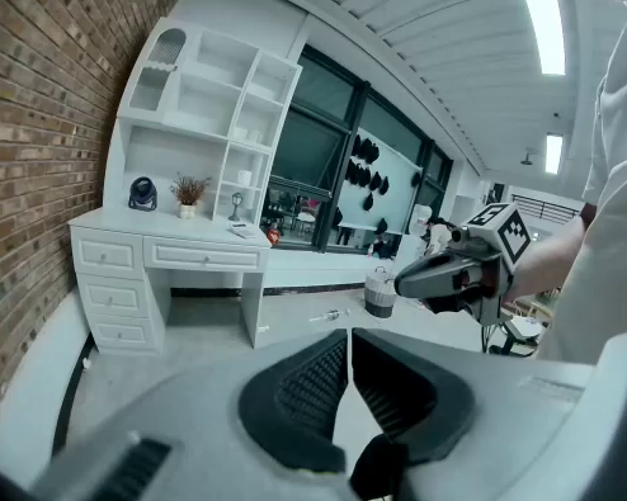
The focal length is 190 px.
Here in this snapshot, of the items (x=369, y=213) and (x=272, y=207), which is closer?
(x=272, y=207)

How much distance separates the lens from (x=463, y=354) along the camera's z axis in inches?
2.33

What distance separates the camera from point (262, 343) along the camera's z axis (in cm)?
132.2

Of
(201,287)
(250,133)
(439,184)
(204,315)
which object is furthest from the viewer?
(439,184)

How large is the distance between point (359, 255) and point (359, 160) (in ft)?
4.412

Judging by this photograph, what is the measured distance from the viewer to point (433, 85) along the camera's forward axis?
5.519 feet

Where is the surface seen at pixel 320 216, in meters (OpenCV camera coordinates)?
(0.082, -0.424, 2.339)

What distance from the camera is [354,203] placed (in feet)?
8.112

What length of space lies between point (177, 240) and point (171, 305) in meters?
0.936

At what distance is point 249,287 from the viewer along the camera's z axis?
133.4 cm

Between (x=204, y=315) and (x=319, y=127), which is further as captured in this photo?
(x=319, y=127)

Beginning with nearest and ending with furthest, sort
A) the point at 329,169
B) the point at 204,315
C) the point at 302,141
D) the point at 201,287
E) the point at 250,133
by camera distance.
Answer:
the point at 250,133 → the point at 204,315 → the point at 201,287 → the point at 302,141 → the point at 329,169

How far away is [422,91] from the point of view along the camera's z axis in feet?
5.864

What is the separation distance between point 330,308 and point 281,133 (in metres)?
1.861

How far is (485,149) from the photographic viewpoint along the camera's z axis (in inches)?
98.79

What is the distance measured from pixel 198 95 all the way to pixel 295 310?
191.2 cm

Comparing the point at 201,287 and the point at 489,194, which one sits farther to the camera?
the point at 489,194

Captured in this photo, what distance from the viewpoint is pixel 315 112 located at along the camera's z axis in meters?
1.717

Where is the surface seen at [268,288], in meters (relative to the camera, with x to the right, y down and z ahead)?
(-0.454, 0.382, 1.918)

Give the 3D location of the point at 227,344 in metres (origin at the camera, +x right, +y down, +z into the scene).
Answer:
(-0.596, 0.641, 1.226)

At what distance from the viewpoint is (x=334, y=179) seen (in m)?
2.132

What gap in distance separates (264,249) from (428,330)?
1.930 meters

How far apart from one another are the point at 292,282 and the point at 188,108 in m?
1.756
